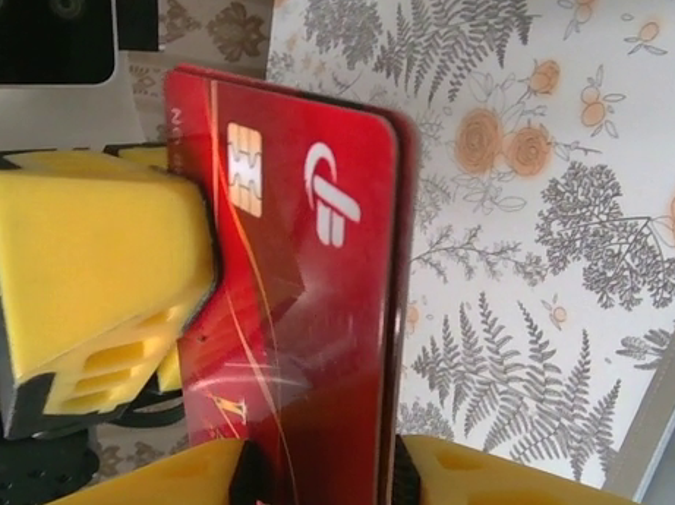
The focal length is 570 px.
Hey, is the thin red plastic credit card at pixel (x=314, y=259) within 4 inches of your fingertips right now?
yep

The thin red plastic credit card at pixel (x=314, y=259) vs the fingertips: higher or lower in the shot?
higher

